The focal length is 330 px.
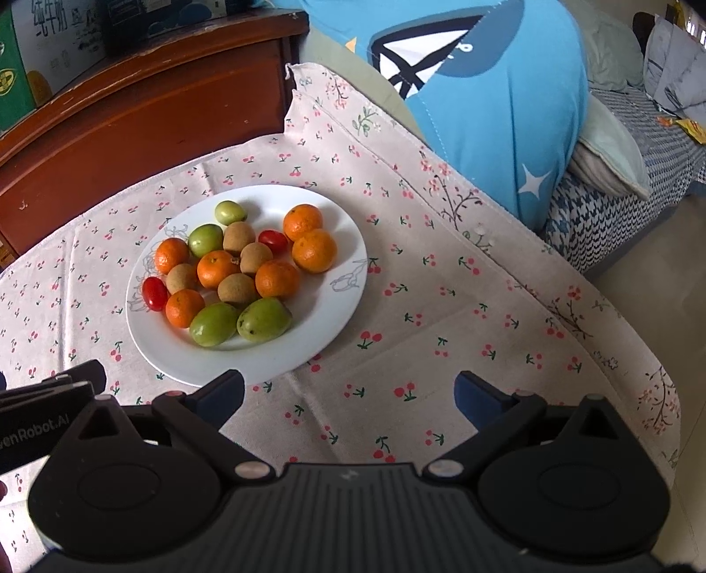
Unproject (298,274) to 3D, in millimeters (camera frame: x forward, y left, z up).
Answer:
(233, 36, 16)

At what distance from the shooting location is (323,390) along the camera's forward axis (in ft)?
0.670

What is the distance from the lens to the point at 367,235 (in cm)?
28.5

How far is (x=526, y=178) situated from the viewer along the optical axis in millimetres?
169

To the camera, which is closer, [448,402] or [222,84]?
[448,402]

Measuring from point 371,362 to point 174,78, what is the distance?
0.349m

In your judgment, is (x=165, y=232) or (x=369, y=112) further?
(x=165, y=232)

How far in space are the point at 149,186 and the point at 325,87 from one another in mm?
240

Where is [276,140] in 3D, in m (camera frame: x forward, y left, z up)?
(0.366, 0.089, 0.192)

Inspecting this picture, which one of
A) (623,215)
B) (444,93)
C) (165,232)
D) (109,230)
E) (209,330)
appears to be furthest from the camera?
(623,215)

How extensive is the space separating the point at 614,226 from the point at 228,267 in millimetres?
541

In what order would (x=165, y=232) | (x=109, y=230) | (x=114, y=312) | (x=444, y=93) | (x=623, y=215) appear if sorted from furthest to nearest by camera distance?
1. (x=623, y=215)
2. (x=109, y=230)
3. (x=165, y=232)
4. (x=114, y=312)
5. (x=444, y=93)

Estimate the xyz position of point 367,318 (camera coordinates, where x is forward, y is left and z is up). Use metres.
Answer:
(0.233, -0.013, -0.015)

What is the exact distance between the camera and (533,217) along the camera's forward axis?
0.195 meters

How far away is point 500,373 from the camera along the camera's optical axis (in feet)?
0.677

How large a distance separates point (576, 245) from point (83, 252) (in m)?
0.578

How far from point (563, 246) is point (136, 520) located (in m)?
0.318

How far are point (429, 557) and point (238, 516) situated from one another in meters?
0.030

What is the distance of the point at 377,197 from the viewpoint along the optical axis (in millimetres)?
295

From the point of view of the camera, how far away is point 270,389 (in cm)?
20.5

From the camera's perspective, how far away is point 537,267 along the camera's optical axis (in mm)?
189

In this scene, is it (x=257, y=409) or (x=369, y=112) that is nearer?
(x=257, y=409)

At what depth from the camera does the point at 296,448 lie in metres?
0.182
